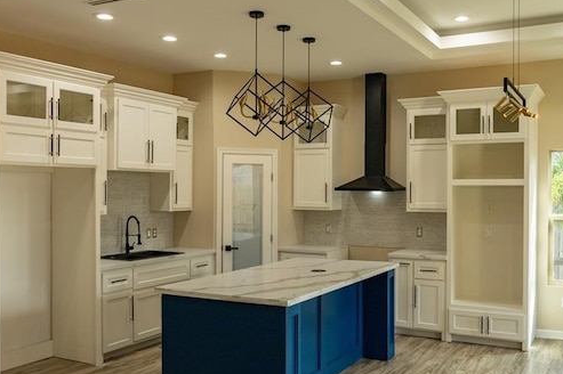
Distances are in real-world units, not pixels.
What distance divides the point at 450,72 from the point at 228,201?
113 inches

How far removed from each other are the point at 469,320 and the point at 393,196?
170 cm

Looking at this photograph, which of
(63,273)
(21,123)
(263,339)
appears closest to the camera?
(263,339)

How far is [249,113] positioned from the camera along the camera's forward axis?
275 inches

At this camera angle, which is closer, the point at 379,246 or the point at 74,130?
the point at 74,130

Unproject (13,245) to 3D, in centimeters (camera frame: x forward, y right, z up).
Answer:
(529, -232, -51)

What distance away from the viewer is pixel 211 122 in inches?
265

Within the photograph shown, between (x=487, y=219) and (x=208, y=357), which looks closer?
(x=208, y=357)

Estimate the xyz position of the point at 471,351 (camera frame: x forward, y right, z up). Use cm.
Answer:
(573, 183, -160)

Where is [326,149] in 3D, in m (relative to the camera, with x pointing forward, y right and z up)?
(7.09, 0.53, 0.44)

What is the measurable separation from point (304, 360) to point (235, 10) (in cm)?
266

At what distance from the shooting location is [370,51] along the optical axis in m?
5.86

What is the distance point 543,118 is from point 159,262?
4176 mm

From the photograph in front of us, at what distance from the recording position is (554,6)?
5.23 metres

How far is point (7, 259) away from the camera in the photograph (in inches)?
207

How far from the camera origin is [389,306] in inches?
217

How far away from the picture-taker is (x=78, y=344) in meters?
5.47

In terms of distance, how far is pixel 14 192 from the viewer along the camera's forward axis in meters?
5.28

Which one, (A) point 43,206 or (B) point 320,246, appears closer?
(A) point 43,206

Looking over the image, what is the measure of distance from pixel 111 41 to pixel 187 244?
2.43m

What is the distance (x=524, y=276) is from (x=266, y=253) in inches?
113

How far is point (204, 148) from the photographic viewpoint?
6785 mm

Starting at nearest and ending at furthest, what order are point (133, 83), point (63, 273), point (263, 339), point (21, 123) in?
point (263, 339)
point (21, 123)
point (63, 273)
point (133, 83)
